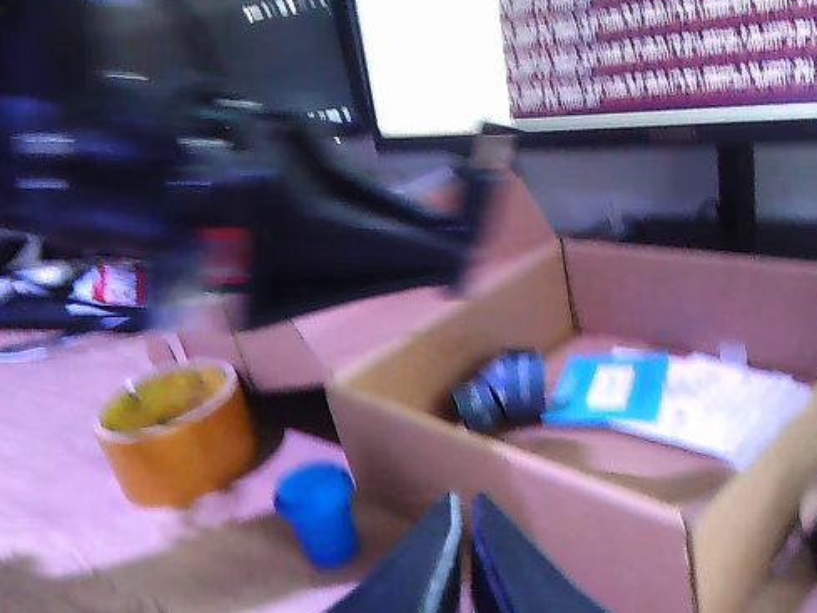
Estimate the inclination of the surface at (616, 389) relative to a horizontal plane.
2°
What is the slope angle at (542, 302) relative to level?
89°
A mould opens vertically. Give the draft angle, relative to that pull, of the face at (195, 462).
2°
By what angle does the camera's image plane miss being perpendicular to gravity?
67°
